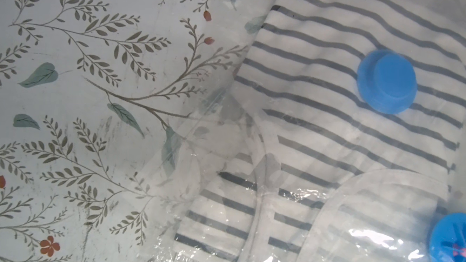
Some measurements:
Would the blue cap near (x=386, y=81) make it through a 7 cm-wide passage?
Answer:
Yes
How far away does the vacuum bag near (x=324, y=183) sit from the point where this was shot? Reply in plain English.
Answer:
I'd estimate 19.7 cm.
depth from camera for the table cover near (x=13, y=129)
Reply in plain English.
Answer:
I'd estimate 19.7 cm.
